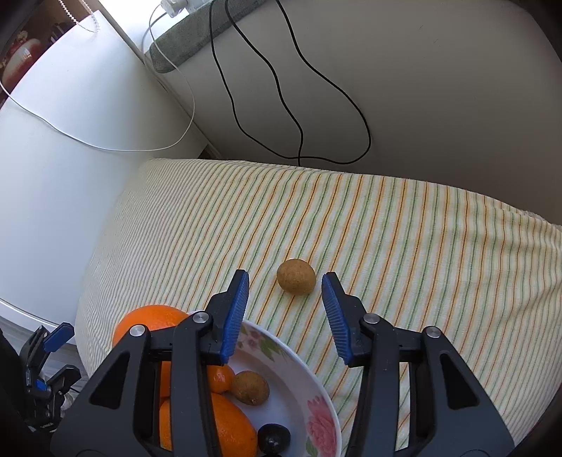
A grasp on the small brown fruit at 296,281 requires a jaw opening of about 2.8 centimetres.
The vector from the striped cloth at 404,246 to the small brown fruit at 296,281 has a length of 8.3 centimetres.
